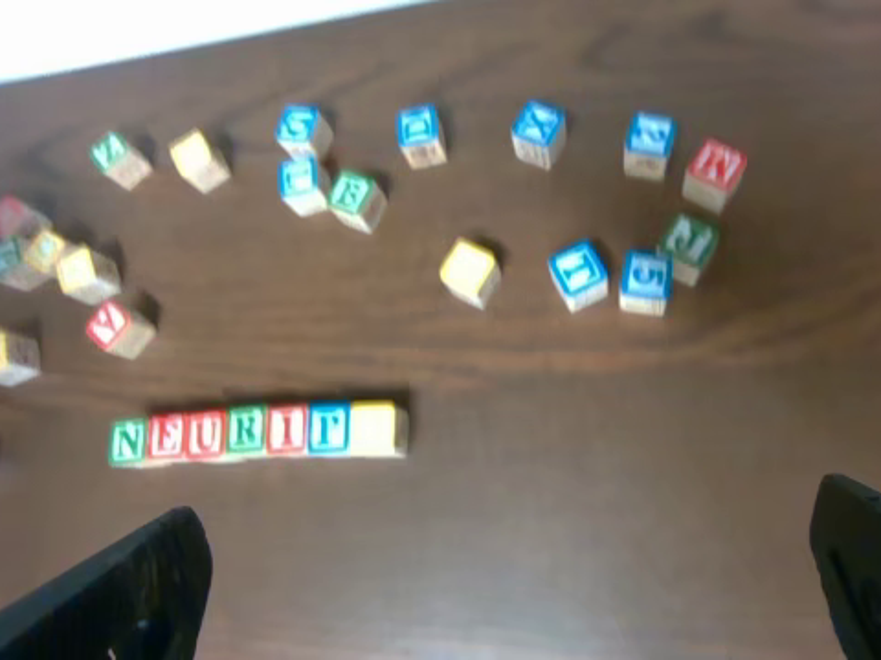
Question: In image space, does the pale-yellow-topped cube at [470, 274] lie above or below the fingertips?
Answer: above

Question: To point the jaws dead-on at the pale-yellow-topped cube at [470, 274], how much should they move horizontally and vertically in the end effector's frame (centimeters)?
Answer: left by 1.6 cm, then down by 6.5 cm

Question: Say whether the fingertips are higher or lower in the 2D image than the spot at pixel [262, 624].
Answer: higher

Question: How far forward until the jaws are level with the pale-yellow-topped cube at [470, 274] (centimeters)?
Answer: 31.4 cm

